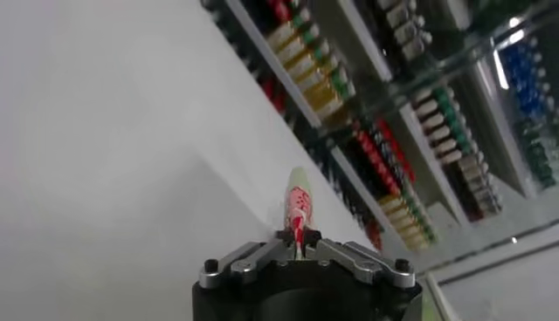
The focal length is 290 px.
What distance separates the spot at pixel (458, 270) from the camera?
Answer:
249 cm
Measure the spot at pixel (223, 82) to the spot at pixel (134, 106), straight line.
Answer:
19 cm
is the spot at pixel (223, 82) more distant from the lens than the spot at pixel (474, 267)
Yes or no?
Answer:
no
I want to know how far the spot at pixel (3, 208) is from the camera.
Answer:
13 cm
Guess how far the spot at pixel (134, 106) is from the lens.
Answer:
23 cm
